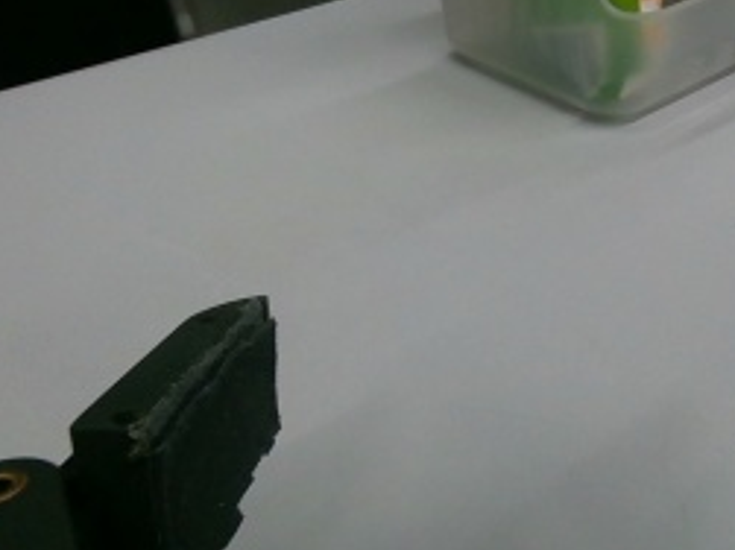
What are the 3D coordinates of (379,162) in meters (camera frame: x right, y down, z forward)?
(0.006, -0.049, 0.284)

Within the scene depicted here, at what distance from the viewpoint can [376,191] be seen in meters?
0.267

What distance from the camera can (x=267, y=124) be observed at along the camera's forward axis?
1.054ft

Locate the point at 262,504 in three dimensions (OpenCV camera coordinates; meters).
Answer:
(-0.027, 0.060, 0.168)

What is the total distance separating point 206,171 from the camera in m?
0.295

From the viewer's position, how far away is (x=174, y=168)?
302 millimetres

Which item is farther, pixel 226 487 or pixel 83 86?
pixel 83 86

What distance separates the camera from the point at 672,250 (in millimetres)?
217

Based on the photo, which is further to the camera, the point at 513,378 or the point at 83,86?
the point at 83,86

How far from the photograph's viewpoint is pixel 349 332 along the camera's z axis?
21.0 centimetres

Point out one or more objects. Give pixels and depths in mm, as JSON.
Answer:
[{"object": "tub", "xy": [660, 30], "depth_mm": 247}]

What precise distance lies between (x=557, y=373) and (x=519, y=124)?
0.150m

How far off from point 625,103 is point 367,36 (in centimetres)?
18.1

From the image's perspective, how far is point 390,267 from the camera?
0.231 m

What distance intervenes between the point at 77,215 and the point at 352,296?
0.436 ft

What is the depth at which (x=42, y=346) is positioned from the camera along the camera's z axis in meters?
0.225

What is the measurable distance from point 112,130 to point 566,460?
0.905 ft

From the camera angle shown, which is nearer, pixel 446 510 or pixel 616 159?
pixel 446 510
